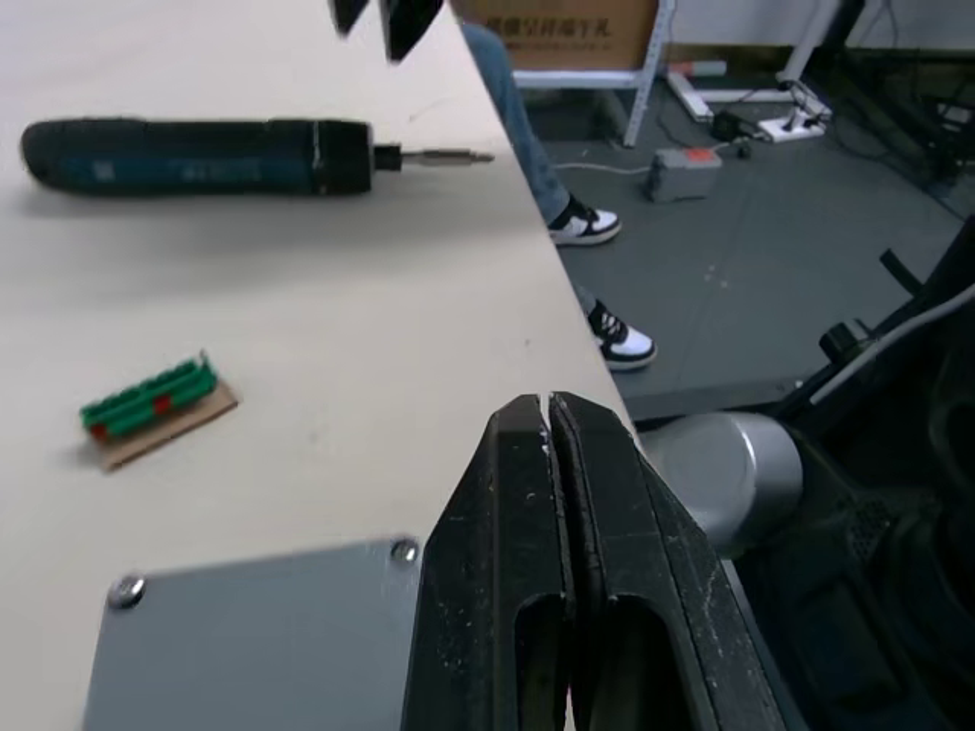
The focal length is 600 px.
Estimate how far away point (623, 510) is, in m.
0.067
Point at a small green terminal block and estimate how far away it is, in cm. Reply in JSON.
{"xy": [137, 407], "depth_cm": 21.9}
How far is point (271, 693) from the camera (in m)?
0.133
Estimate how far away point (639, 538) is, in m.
0.063
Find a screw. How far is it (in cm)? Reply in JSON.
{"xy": [127, 590], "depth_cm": 14.1}
